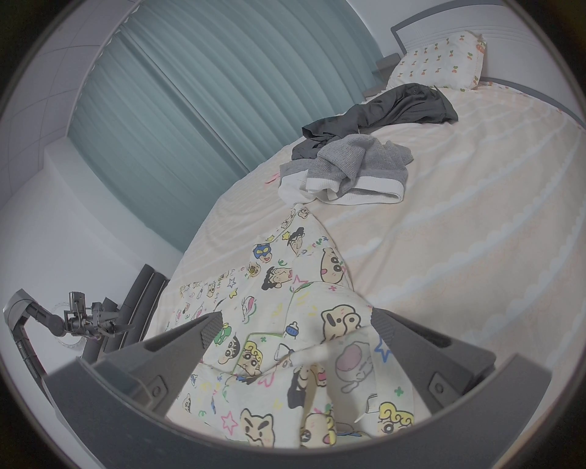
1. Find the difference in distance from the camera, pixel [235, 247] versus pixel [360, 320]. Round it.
32 centimeters, approximately.
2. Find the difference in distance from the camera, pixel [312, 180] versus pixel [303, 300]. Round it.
11 centimeters, approximately.
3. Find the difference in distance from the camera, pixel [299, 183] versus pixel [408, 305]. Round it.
22 centimeters, approximately.
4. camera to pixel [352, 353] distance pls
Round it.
Looks like 12 centimeters.
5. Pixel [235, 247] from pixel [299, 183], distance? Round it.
Looks like 26 centimeters.
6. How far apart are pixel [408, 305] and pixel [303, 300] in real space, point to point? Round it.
About 11 centimeters apart.
